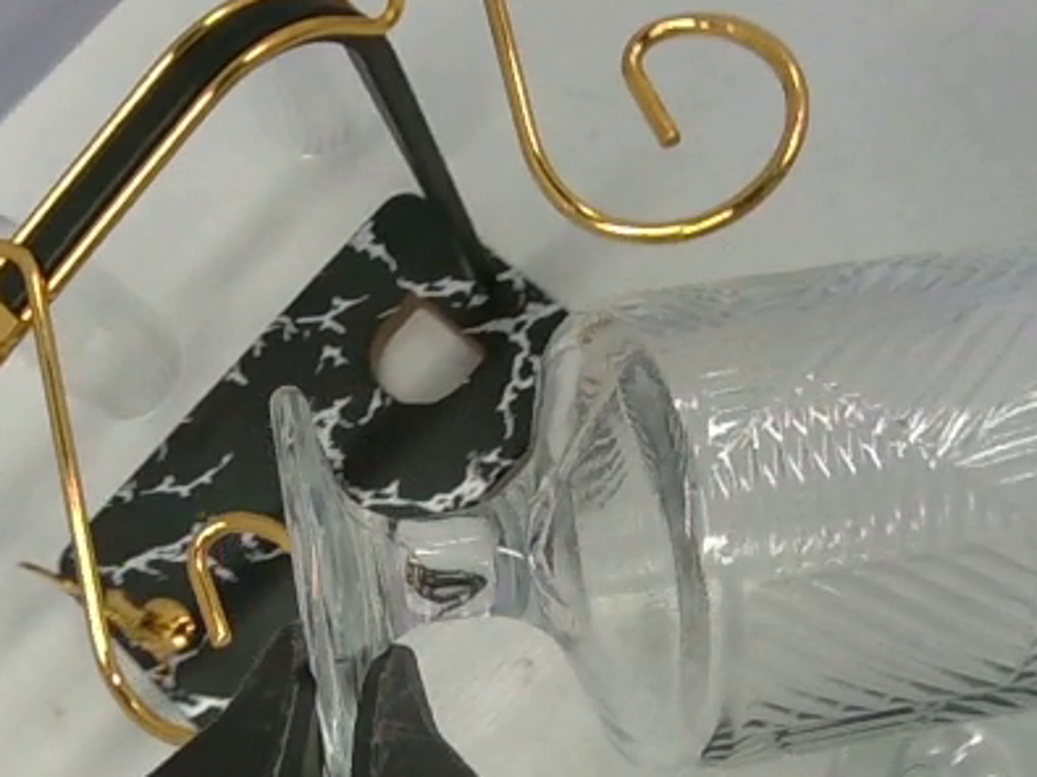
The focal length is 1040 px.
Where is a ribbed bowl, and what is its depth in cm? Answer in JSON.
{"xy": [886, 521], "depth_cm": 11.8}
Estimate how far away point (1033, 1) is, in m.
0.479
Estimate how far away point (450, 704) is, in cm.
47.7
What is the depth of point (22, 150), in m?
0.580
